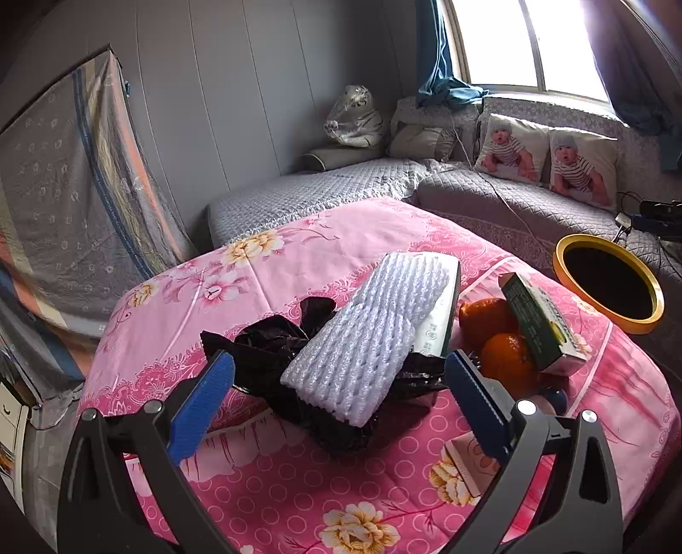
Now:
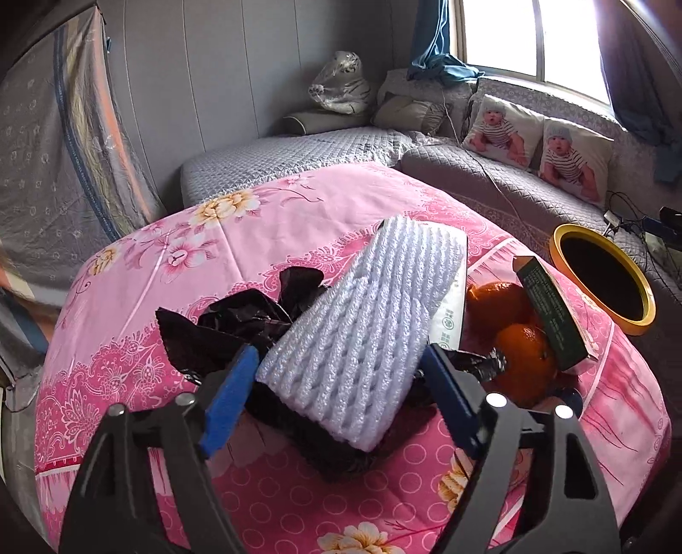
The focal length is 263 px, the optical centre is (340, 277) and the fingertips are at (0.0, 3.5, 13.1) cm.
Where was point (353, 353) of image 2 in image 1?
[346, 354]
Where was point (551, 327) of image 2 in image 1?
[530, 333]
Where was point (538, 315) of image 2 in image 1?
[520, 324]
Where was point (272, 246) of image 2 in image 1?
[295, 281]
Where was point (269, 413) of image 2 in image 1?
[293, 410]
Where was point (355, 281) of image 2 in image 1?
[353, 307]
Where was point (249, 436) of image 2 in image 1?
[273, 431]
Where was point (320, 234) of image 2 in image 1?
[336, 268]
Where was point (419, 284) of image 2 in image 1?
[402, 303]
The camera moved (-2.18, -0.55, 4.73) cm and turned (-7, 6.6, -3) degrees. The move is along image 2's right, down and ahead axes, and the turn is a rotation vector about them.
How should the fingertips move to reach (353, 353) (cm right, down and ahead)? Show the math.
Match in image 1: (346, 354)
Lens distortion: small
Without the rotation = (346, 354) rotated by (7, -6.6, 3) degrees = (313, 320)
Parallax in x = 313 - 353 = -40 px
Pixels from centre = 313 - 340 = -27 px
Depth = (focal length * move right - pixels from centre * move ahead) / parallax = (263 * (-2.18) - (-27) * 4.73) / (-40) = (-573.34 - (-127.71)) / (-40) = -445.63 / (-40) = 11.1 cm
Right of the camera = (x - centre x) * depth / focal length = (353 - 340) * 11.1 / 263 = 0.5 cm
Down from the camera = (y - centre y) * depth / focal length = (353 - 277) * 11.1 / 263 = 3.2 cm
From the fingertips = (right, down, depth) - fingertips = (0.5, 3.2, 11.1) - (0.0, 3.5, 13.1) = (0.5, -0.3, -2.0) cm
Between the fingers? yes
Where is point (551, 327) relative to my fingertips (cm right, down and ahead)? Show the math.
Match in image 1: (530, 333)
Lens distortion: too large to triangulate
Depth ~ 14.1 cm
Right of the camera ~ 15.2 cm
Down from the camera ~ 3.6 cm
From the fingertips = (right, down, depth) - fingertips = (15.2, 3.6, 14.1) - (0.0, 3.5, 13.1) = (15.2, 0.1, 1.0) cm
Between the fingers? no
